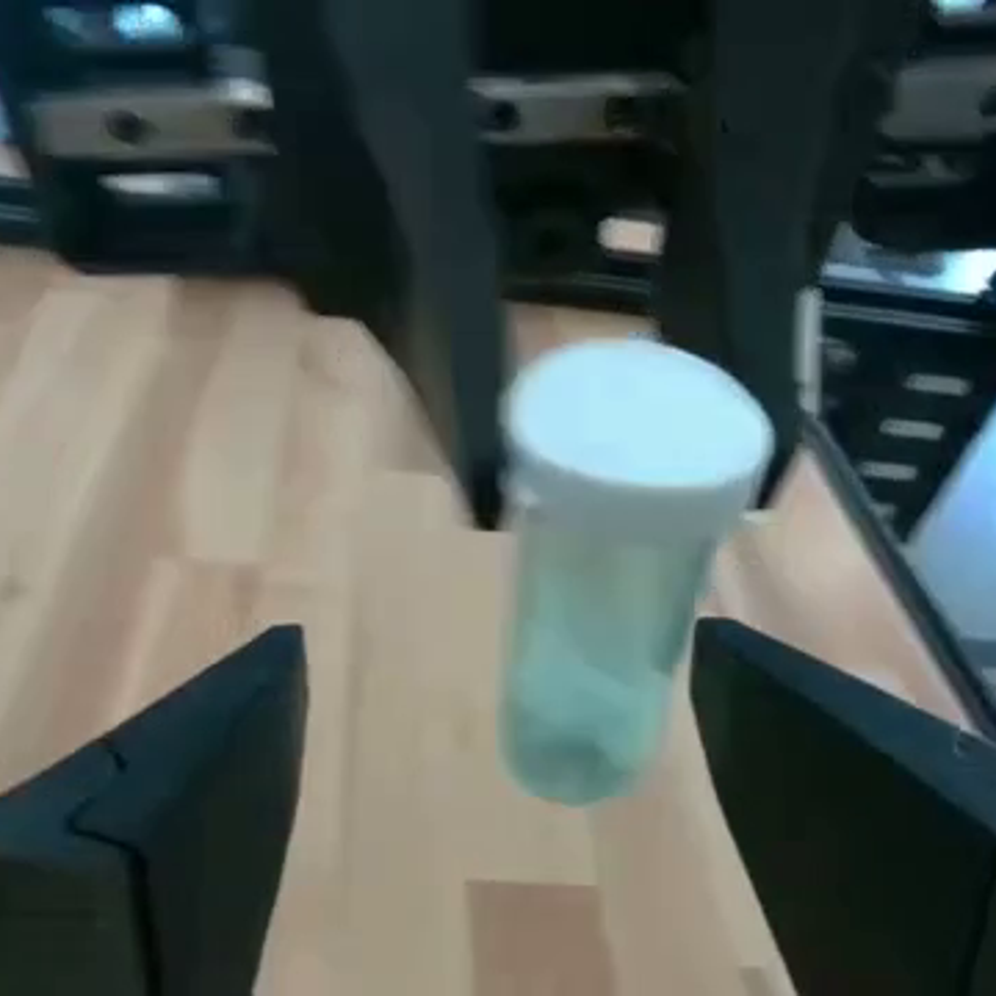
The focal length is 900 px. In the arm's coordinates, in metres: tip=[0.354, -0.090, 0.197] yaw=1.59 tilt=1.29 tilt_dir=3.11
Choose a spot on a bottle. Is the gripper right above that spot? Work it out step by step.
Bottle: pixel (621, 579)
Going straight down, the gripper lands at: (499, 663)
Gap right in the picture: about 0.007 m
Gap up in the picture: about -0.008 m (measured in the arm's xy plane; from this camera angle, the point appears above the landing spot)
Picture right, in the arm's axes = (cos(yaw), sin(yaw)) = (cos(1.59), sin(1.59)) = (-0.019, 1.000)
Picture up, in the arm's axes = (-sin(yaw), cos(yaw)) = (-1.000, -0.019)
Move = gap right * picture right + gap up * picture up = 0.007 * (-0.019, 1.000) + (-0.008) * (-1.000, -0.019) = (0.008, 0.007) m
New position = tip + move = (0.354, -0.090) + (0.008, 0.007) = (0.362, -0.083) m
Length of the move = sqrt(0.008^2 + 0.007^2) = 0.011 m
Lined up (within 0.02 m)? 0.011 < 0.02, so yes
